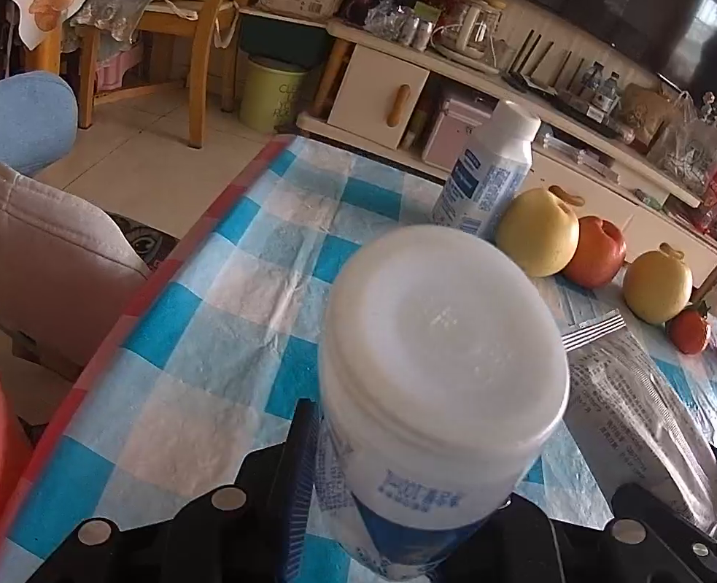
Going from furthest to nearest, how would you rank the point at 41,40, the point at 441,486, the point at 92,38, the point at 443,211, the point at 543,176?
the point at 543,176 → the point at 92,38 → the point at 41,40 → the point at 443,211 → the point at 441,486

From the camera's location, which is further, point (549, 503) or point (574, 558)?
point (549, 503)

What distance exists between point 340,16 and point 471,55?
0.436 metres

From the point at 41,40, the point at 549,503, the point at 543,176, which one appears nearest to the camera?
the point at 549,503

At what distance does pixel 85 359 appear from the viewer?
0.945ft

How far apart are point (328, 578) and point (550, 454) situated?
0.161 meters

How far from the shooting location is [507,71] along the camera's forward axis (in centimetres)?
142.9

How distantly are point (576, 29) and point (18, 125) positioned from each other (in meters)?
1.687

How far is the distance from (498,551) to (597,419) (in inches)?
4.00

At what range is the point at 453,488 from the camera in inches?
1.97

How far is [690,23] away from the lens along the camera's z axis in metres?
1.110

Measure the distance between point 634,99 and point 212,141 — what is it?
1.545 m

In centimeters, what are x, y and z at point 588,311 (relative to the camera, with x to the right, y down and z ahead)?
(22.2, 1.9, 39.4)

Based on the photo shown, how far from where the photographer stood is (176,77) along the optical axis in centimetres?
158.8

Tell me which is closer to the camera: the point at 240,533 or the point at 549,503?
the point at 240,533

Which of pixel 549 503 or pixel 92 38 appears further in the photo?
pixel 92 38

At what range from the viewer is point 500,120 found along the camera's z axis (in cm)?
33.2

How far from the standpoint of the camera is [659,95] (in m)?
1.325

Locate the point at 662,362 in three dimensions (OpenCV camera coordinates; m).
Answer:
(0.308, 0.071, 0.376)

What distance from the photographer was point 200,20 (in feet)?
3.313

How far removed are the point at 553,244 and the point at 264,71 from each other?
1278 mm

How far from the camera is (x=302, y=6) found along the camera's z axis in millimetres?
1244

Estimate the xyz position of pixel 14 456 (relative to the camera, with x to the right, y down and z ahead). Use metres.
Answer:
(-0.165, 0.077, 0.157)
